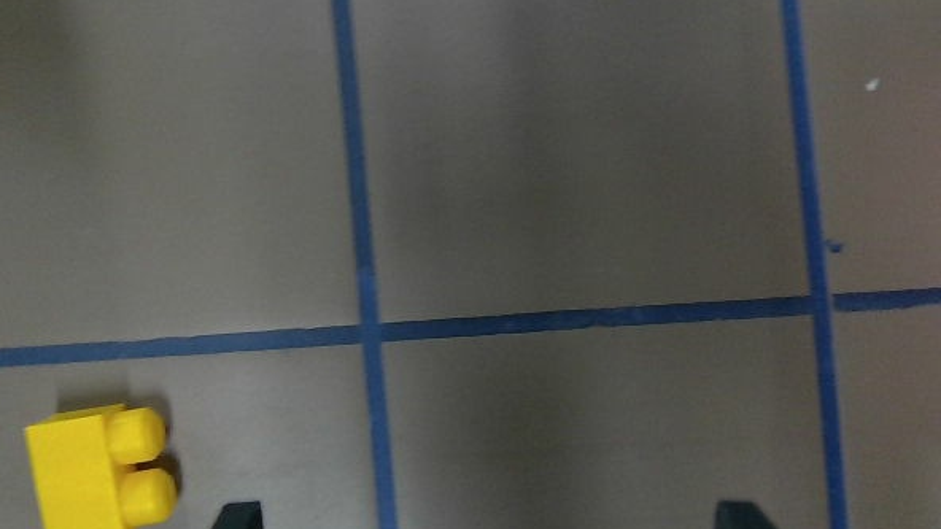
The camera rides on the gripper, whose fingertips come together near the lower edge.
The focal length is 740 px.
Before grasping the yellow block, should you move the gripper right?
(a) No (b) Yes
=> (a)
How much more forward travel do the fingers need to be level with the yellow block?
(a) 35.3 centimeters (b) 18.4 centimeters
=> (b)
